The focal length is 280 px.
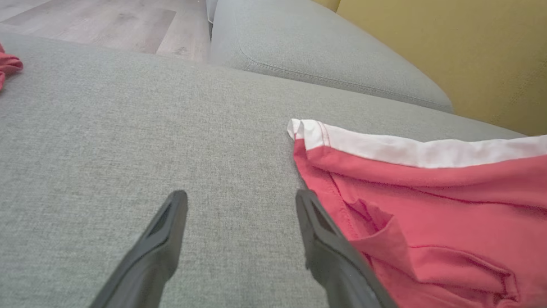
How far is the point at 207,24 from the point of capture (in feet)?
6.459

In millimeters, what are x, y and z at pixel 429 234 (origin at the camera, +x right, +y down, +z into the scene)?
(97, 50, 179)

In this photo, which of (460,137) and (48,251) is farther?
(460,137)

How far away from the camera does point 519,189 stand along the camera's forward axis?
22.3cm

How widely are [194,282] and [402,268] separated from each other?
10.4 cm

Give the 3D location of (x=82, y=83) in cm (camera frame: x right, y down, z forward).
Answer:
(-16.2, -6.1, 21.9)

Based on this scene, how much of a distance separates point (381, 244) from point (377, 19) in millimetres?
1232

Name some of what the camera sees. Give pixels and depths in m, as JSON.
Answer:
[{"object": "yellow backrest", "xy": [469, 35], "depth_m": 0.765}]

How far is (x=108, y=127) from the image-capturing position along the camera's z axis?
0.181 meters

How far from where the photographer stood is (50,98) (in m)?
0.190

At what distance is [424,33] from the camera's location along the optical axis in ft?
3.001

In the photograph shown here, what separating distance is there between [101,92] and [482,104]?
2.640 feet

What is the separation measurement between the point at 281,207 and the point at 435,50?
2.926 feet

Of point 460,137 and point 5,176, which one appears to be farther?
point 460,137

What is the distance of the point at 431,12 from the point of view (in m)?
0.907

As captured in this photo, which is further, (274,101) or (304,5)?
(304,5)

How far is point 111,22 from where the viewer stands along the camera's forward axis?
4.900 feet

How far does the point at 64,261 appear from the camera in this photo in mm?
106
